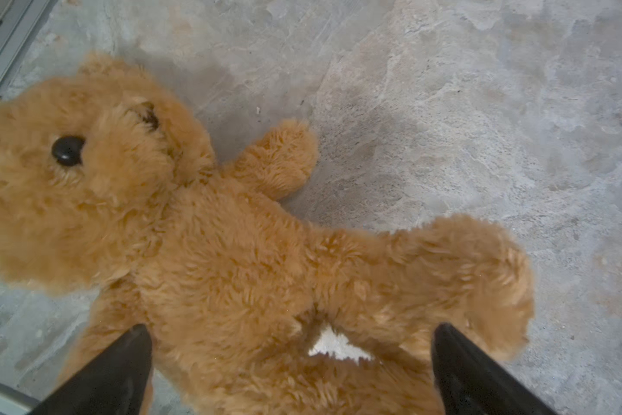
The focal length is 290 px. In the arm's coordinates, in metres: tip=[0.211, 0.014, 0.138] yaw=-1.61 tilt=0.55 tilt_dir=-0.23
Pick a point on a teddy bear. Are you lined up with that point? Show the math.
Teddy bear: at (225, 255)
Where the gripper would land: (274, 288)
Gap right in the image ≈ -0.024 m
Gap up in the image ≈ 0.015 m
Image right, in the arm's axes = (cos(yaw), sin(yaw)) = (cos(-1.61), sin(-1.61)) = (-0.039, -0.999)
Image up, in the arm's axes = (-sin(yaw), cos(yaw)) = (0.999, -0.039)
Move = gap right × image right + gap up × image up = -0.024 × (-0.039, -0.999) + 0.015 × (0.999, -0.039) = (0.016, 0.023) m
Target = tip + move = (0.211, 0.014) + (0.016, 0.023) = (0.227, 0.037) m
Length of the move = √(0.016² + 0.023²) = 0.028 m
Lined up (within 0.02 m)? 0.028 ≥ 0.02, so no
